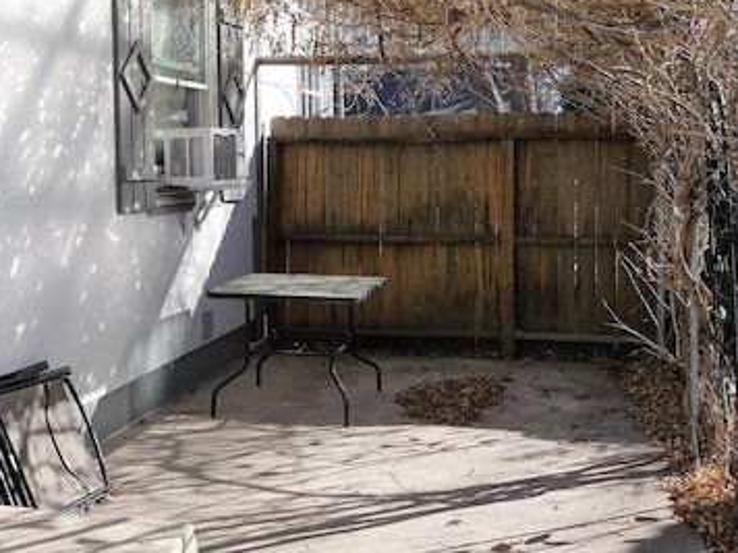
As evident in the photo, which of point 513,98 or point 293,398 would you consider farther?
point 513,98

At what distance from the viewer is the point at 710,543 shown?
11.9ft

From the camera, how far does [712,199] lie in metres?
3.97

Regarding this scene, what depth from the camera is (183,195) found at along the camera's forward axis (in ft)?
19.4

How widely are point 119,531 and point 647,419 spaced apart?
11.3 ft

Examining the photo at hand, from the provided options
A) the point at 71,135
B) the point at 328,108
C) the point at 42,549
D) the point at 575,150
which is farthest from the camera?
the point at 328,108

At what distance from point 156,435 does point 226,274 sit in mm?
1889

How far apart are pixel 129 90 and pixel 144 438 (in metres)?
2.01

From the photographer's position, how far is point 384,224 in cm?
747

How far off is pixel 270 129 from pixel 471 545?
4751 mm

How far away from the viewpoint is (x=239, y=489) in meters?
4.39

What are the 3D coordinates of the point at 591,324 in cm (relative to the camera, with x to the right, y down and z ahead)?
(178, 37, 705)

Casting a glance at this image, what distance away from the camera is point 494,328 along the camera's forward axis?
7259mm

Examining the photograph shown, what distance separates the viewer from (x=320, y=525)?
3.96 meters

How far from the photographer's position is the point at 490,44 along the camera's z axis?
18.0 ft

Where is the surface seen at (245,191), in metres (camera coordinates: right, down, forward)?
(-0.98, -0.68, 7.01)

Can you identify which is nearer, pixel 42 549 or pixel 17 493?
pixel 42 549

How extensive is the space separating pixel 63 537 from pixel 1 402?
4.00 feet

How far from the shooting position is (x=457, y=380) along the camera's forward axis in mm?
6418

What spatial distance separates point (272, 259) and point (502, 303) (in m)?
2.02

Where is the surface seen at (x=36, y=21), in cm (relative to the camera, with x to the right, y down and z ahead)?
(-162, -124, 422)

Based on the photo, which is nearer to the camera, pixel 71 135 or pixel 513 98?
pixel 71 135

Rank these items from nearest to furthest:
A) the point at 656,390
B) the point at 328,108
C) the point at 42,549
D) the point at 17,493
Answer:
1. the point at 42,549
2. the point at 17,493
3. the point at 656,390
4. the point at 328,108
